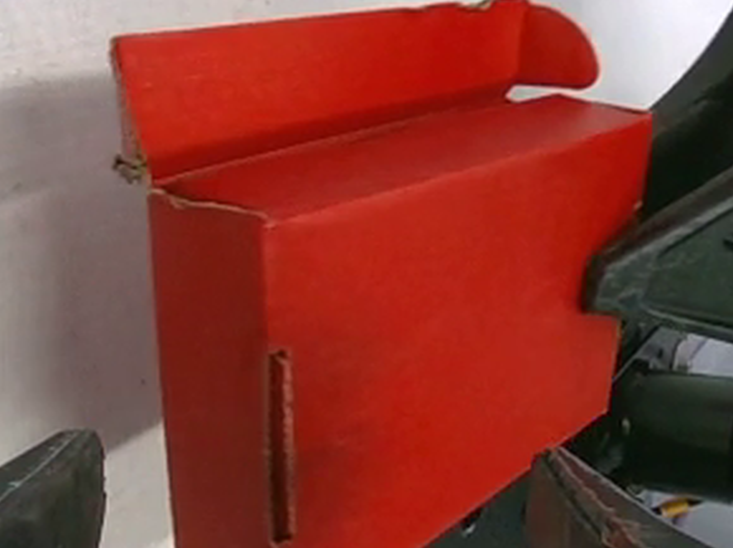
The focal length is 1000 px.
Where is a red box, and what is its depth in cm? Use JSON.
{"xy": [380, 228], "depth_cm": 16.1}
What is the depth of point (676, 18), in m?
0.525
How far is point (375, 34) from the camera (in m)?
0.195
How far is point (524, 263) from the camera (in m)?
0.202
